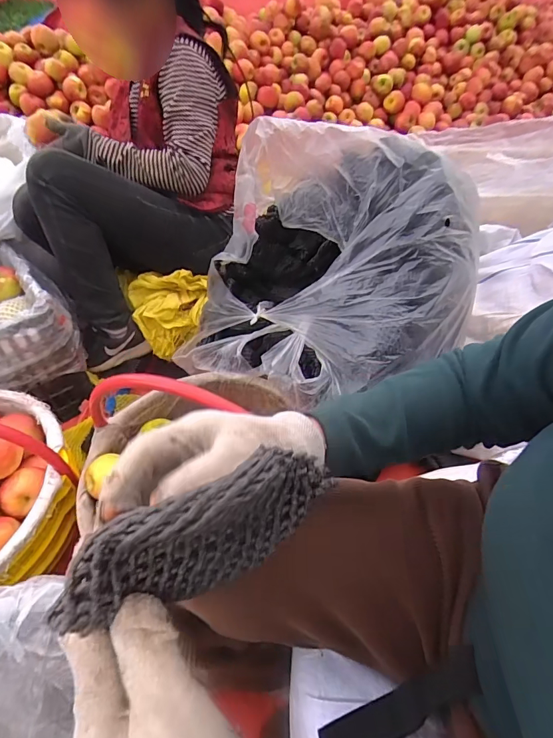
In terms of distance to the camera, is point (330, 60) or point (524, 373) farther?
point (330, 60)

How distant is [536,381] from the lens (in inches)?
11.34

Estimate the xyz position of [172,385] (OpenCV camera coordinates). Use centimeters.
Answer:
(-13.0, 2.1, 51.0)

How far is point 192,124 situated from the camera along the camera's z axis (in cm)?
90.2

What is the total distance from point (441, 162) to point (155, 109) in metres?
0.628

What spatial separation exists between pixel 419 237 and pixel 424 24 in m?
2.012

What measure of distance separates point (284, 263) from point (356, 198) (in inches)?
9.76

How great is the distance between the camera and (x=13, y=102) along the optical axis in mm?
1453

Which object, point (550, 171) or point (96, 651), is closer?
point (96, 651)

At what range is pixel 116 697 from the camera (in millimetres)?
169

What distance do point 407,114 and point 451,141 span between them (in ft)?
2.168

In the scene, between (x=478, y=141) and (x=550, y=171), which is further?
(x=478, y=141)

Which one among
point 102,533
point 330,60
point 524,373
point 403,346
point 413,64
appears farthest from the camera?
point 413,64

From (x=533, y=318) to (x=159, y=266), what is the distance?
0.867 m

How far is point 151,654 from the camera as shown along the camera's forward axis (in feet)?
0.554

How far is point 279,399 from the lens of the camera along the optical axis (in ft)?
2.427

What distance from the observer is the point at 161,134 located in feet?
2.967

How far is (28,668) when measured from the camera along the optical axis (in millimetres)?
416

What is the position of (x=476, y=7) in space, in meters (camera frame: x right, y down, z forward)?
(1.004, -1.810, 2.039)

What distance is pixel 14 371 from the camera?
801 mm

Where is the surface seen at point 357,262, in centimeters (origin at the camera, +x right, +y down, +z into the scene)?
(12.7, -16.6, 63.6)

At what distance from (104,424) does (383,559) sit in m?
0.533

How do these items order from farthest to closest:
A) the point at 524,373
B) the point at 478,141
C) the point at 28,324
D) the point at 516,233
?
1. the point at 478,141
2. the point at 516,233
3. the point at 28,324
4. the point at 524,373
